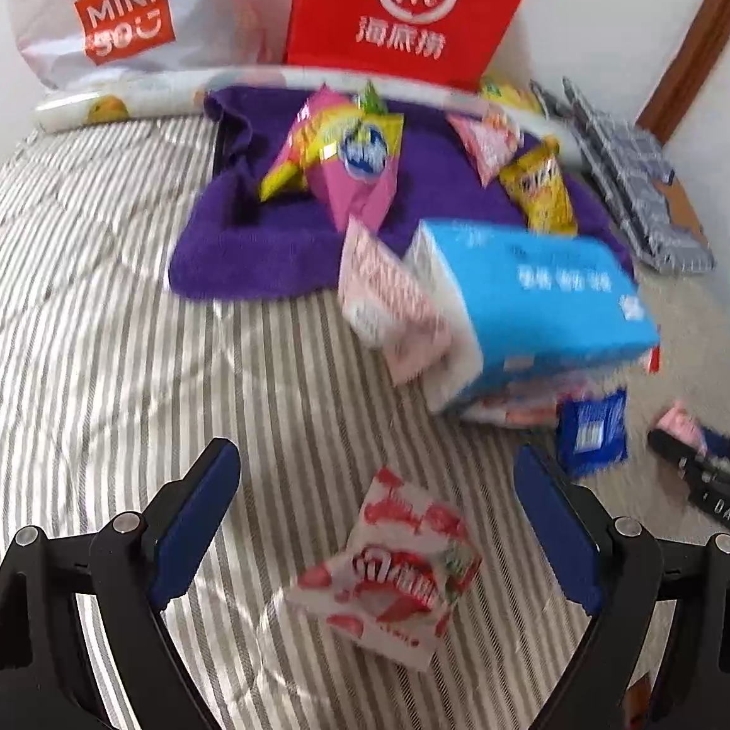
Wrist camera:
### Is it accurate to tell a viewer of this photo that the yellow packet at (539,188) sits on the right side of the red-and-white strawberry packet at (391,567)?
Yes.

### A list of the two items meant to run from right to left was accidentally written left to right. Which item heads that mistaken list, the blue tissue pack at (539,302) or the yellow-pink packet at (343,157)?
The yellow-pink packet.

### If the arm adds an item to the left end of the row formed by the yellow packet at (539,188) and the yellow-pink packet at (343,157), which one does it go next to, the yellow packet at (539,188) or the yellow-pink packet at (343,157)?
The yellow-pink packet.

### If the red-and-white strawberry packet at (391,567) were picked up and set down right beside the yellow packet at (539,188), would it have moved mostly toward the camera or away from the camera?
Away from the camera.

### If this scene were split into depth-ordered layers for compositing, would the layer for the red-and-white strawberry packet at (391,567) sit below the layer for the yellow-pink packet at (343,157)?
No.

### Which way, right or left, would the red-and-white strawberry packet at (391,567) travel in the picture if someone kicked it straight away from the blue tissue pack at (539,302)?
Left.

